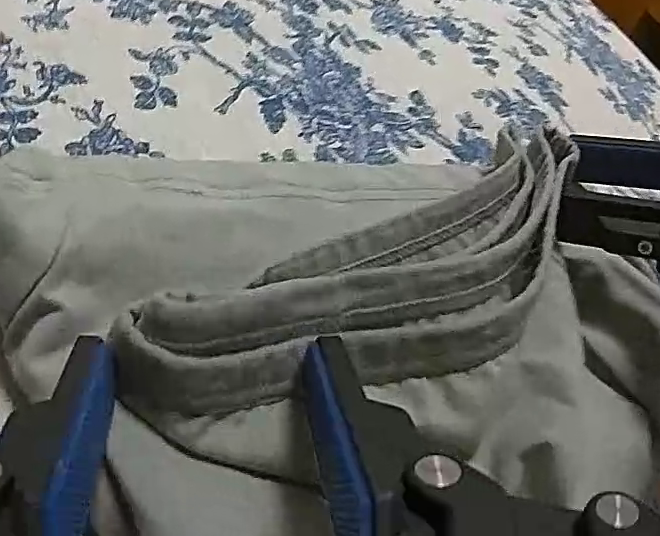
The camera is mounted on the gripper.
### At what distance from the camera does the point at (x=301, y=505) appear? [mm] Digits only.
119

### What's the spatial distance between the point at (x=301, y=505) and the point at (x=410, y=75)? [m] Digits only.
0.201

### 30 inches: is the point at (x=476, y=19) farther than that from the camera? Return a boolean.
False

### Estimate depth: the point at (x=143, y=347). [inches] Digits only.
4.6

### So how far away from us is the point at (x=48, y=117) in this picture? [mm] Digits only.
185

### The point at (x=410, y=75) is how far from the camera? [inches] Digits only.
10.4

